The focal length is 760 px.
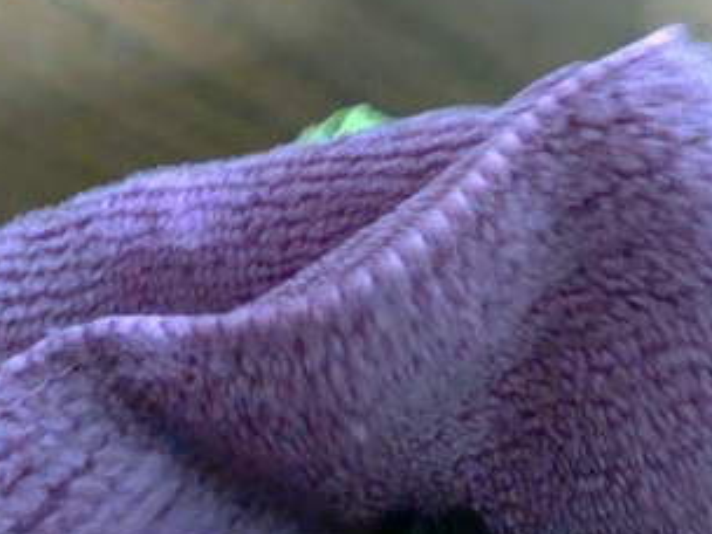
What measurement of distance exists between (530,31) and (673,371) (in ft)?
0.32

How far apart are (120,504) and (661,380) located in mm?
71

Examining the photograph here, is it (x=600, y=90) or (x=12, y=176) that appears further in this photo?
(x=12, y=176)

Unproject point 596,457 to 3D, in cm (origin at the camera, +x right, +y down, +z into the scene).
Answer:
(3.1, 2.5, 9.5)

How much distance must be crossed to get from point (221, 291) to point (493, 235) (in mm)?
44

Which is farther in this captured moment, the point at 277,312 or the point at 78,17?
the point at 78,17

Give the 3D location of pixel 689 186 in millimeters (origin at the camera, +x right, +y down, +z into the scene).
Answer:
(41, -10, 90)

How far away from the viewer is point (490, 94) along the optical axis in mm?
162

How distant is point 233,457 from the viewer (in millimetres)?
105

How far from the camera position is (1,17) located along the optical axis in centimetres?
13.8

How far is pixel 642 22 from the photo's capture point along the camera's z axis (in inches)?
6.75

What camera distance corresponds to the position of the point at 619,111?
9.2 cm

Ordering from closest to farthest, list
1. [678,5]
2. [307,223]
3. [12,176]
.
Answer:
[307,223]
[12,176]
[678,5]

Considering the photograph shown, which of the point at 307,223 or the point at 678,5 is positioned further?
the point at 678,5

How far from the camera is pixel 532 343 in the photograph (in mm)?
98

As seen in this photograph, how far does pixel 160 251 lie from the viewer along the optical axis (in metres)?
0.12

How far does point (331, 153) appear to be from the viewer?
0.11m

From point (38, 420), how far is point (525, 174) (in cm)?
6.8

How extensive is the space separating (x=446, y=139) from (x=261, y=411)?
0.04m

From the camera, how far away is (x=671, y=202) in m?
0.09

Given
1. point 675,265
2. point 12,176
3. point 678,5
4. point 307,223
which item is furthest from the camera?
point 678,5

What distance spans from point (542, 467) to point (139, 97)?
0.10m

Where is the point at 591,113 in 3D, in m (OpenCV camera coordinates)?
(0.029, -0.019, 0.093)
